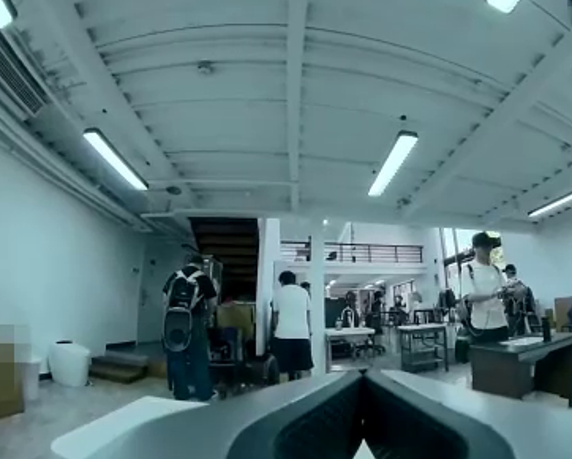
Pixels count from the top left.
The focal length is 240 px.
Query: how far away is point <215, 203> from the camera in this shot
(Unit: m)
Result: Around 4.257 m.
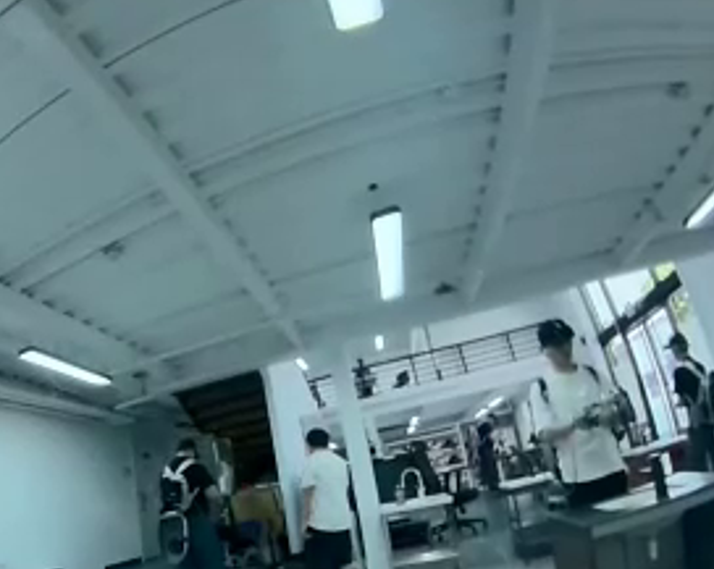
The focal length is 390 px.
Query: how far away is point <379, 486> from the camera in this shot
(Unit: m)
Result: Around 4.004 m.
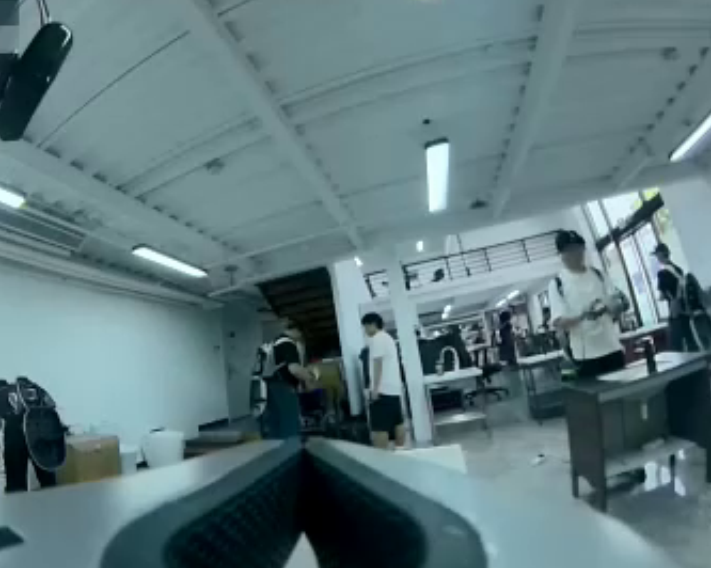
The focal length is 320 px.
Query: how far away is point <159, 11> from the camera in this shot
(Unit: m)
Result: Around 1.184 m.
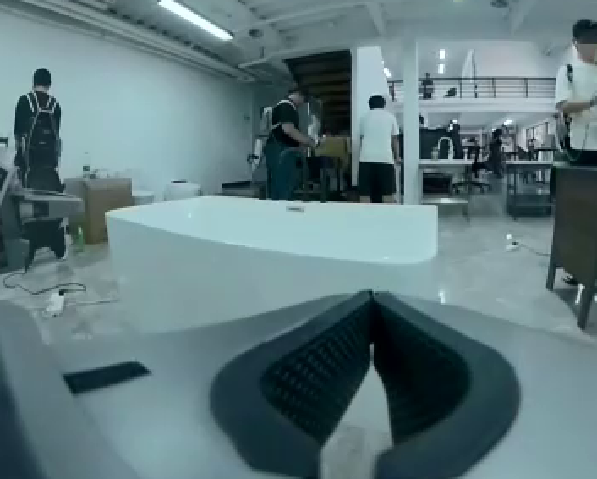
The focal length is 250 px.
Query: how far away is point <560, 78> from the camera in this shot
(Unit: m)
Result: Around 0.825 m.
